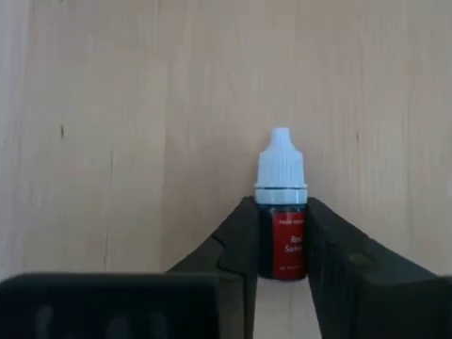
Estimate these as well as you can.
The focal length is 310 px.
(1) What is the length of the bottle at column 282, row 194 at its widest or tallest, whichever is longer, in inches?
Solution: 1.9 in
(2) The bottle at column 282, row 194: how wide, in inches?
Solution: 0.6 in
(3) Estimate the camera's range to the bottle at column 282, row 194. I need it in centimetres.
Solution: 9.6 cm
